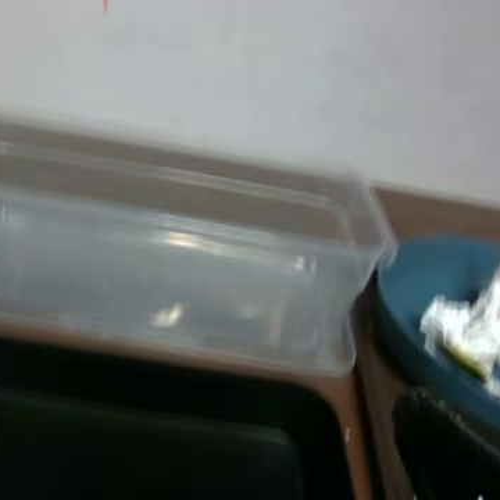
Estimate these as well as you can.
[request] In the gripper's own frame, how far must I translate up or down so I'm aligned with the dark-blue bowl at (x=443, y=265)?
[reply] In the gripper's own frame, the vertical correction needed to align with the dark-blue bowl at (x=443, y=265) is 4.7 in down.
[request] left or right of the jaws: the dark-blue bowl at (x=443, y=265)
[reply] With respect to the fingers, the dark-blue bowl at (x=443, y=265) is located on the right.
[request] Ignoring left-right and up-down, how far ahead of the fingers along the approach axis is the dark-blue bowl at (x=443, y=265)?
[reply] The axial distance from the jaws to the dark-blue bowl at (x=443, y=265) is 11.5 in.
